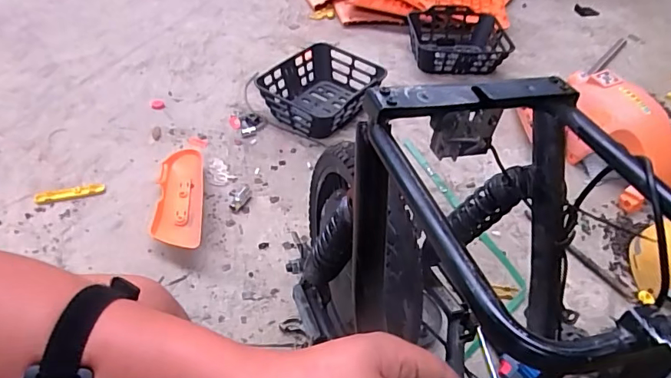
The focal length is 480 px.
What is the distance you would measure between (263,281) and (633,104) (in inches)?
38.98

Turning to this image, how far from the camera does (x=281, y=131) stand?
4.274 feet

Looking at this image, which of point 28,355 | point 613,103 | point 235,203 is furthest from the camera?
point 613,103

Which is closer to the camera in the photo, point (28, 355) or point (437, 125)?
point (28, 355)

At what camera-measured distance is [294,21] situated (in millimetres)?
1776

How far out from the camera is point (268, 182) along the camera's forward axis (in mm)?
1156

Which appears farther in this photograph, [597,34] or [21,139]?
[597,34]

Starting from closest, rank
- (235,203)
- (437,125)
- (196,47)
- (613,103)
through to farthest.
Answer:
1. (437,125)
2. (235,203)
3. (613,103)
4. (196,47)

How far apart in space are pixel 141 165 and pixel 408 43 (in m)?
0.981

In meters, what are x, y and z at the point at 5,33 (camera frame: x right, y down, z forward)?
(-1.072, -0.505, 1.578)

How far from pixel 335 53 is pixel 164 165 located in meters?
0.637

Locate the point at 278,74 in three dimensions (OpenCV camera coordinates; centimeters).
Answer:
(-16.1, -32.2, 137.2)

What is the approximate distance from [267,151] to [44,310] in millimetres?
967

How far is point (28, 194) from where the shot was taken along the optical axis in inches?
42.21

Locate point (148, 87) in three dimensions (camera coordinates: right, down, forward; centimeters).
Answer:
(-54.2, -29.5, 140.6)

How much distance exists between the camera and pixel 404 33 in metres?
1.770

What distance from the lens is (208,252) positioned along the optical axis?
1.004 m

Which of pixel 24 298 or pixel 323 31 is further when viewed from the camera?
pixel 323 31

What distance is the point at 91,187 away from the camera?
111.2 cm

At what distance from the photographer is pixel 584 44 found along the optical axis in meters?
1.791

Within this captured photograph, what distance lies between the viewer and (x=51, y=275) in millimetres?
306

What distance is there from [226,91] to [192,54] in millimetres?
234

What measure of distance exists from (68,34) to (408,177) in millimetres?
1595
